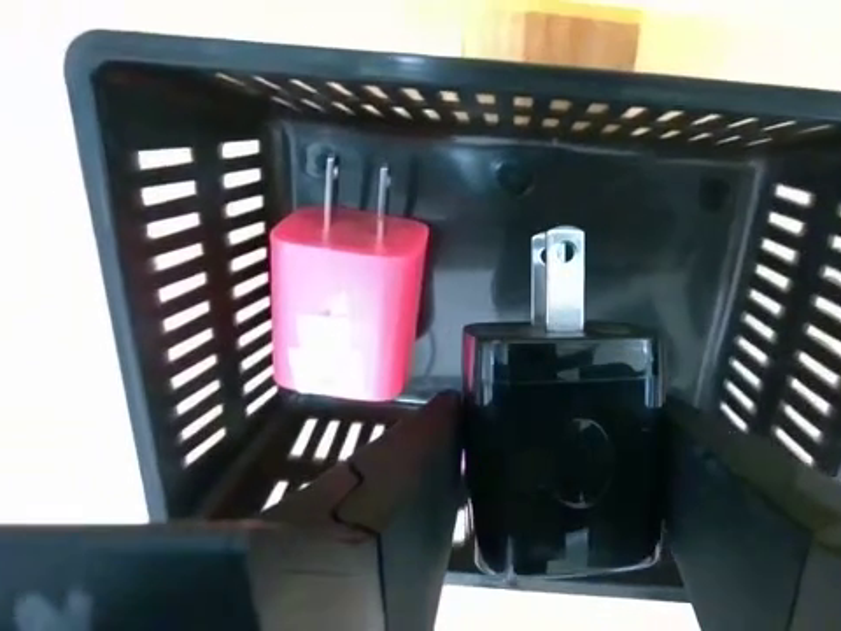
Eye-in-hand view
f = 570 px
Should the arm shift up or down, in the image from its camera, to be aimed at the red charger seen at (x=346, y=302)? Reply in plain English.
=> Up from the camera's view.
How far are you from the black charger seen at (x=559, y=446)? Measure from the fingertips. I need it in cm. A rough figure will do. Reply in plain English.
=> Close to 2 cm.
Is the gripper going to be short of the red charger seen at (x=346, y=302) even after moving 5.4 cm in the direction it points?
=> No.
